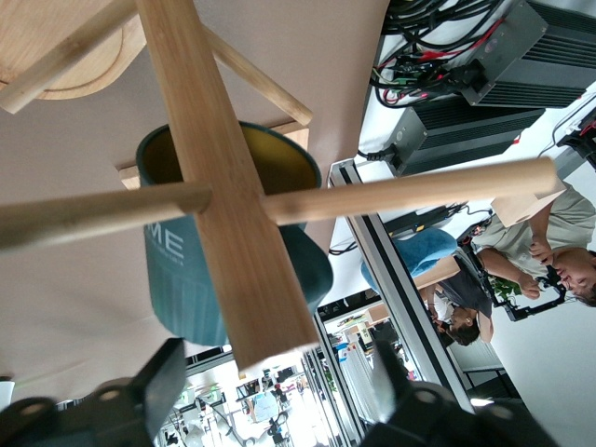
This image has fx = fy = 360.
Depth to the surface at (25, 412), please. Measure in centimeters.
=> 9.9 cm.
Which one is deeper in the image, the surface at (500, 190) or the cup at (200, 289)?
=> The cup at (200, 289).
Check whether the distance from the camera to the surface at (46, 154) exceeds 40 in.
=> No.
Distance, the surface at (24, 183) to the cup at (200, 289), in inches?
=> 14.8 in.
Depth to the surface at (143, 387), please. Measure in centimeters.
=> 11.6 cm.
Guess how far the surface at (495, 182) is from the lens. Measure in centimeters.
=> 9.5 cm.
